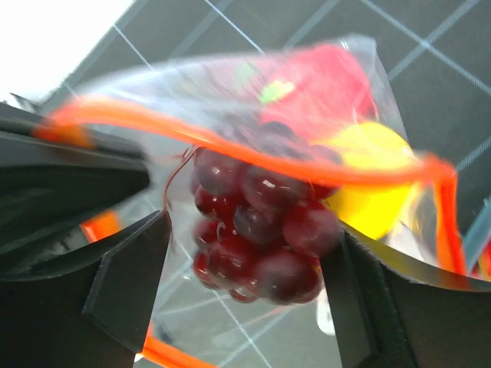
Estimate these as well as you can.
Prompt: For alignment with the red fruit at [311, 225], would you move the gripper left or right?
Response: Right.

